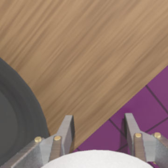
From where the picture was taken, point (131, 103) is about 17cm away.
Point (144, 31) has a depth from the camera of 15cm.
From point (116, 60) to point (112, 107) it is 5cm.
